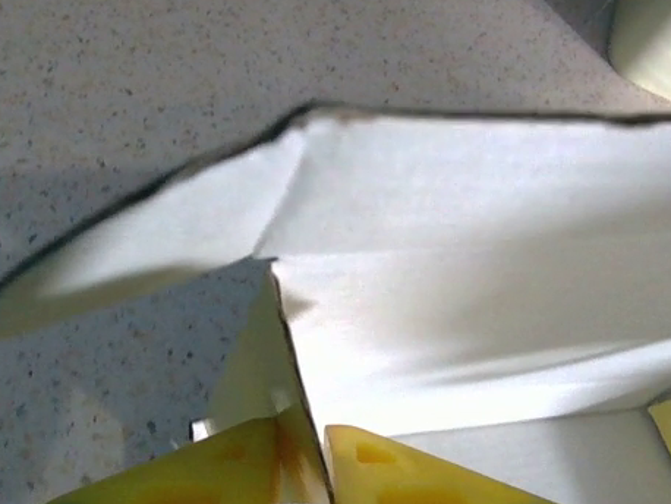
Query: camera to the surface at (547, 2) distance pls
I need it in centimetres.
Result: I'd estimate 40.3 cm.
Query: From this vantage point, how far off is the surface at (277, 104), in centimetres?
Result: About 29.2 cm from the camera.
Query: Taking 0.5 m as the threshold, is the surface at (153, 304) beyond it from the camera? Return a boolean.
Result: false
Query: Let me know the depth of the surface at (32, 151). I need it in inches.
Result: I'd say 9.5 in.
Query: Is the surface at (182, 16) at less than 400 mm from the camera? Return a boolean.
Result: true
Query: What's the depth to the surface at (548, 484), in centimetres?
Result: That's 23.0 cm.
